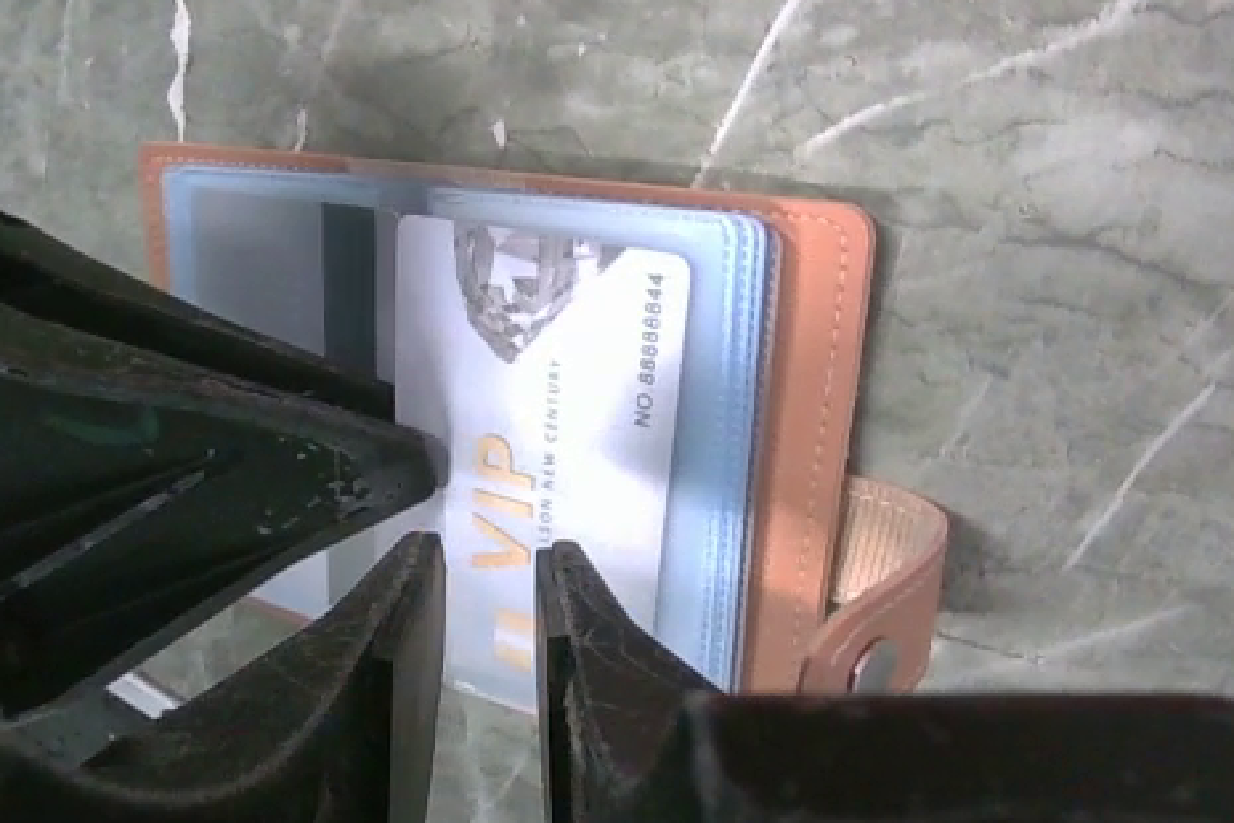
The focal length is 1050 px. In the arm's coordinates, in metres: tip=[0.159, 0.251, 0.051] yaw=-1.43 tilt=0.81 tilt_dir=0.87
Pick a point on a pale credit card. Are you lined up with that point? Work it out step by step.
Pale credit card: pixel (542, 343)
Spot straight below the gripper: (622, 483)
Gap right in the picture ≈ -0.016 m
Gap up in the picture ≈ 0.022 m
Picture right, in the arm's axes = (cos(yaw), sin(yaw)) = (cos(-1.43), sin(-1.43)) = (0.140, -0.990)
Picture up, in the arm's axes = (-sin(yaw), cos(yaw)) = (0.990, 0.140)
Move = gap right * picture right + gap up * picture up = -0.016 * (0.140, -0.990) + 0.022 * (0.990, 0.140) = (0.020, 0.019) m
Target = tip + move = (0.159, 0.251) + (0.020, 0.019) = (0.179, 0.270) m
Distance to move = sqrt(0.020^2 + 0.019^2) = 0.028 m
Lined up (within 0.02 m)? 0.028 >= 0.02, so no
